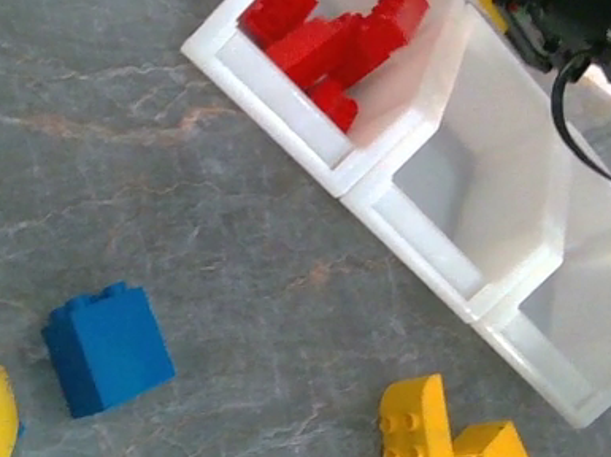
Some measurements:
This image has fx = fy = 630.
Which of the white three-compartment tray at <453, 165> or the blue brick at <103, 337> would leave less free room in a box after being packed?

The white three-compartment tray

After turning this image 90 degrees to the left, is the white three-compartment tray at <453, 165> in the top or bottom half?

Top

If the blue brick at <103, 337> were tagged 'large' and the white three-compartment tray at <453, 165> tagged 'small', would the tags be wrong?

Yes

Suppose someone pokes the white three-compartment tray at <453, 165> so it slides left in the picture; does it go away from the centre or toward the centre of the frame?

Toward the centre

